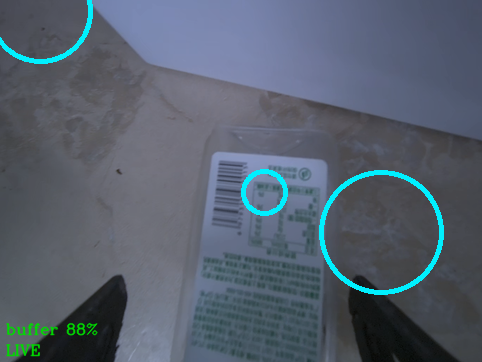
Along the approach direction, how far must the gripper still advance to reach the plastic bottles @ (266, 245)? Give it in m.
Estimated 0.012 m.
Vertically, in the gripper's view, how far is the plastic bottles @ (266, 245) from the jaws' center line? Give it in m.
0.014 m up.
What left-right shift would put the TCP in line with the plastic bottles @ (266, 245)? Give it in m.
Looks like 0.013 m to the right.
